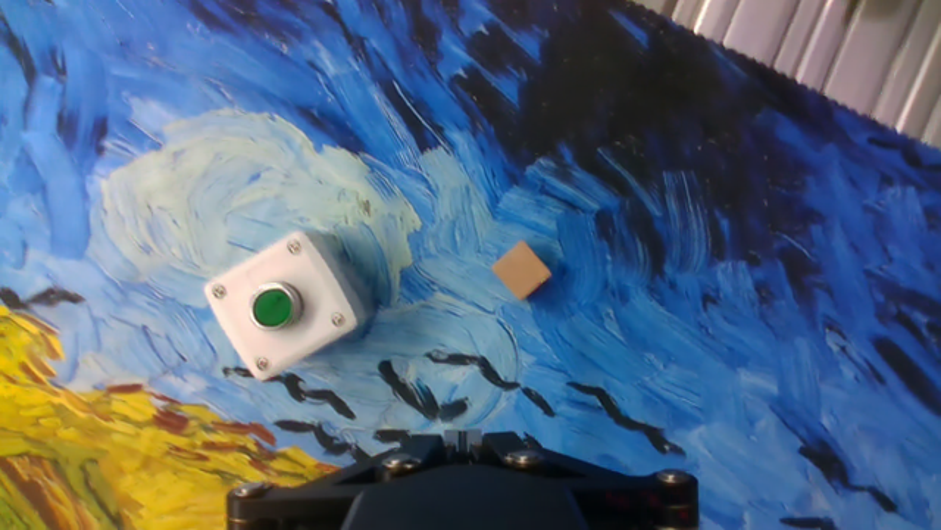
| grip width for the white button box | 8 centimeters |
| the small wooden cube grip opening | 3 centimeters |
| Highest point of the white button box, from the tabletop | 8 centimeters |
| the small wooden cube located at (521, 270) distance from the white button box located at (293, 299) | 15 centimeters |
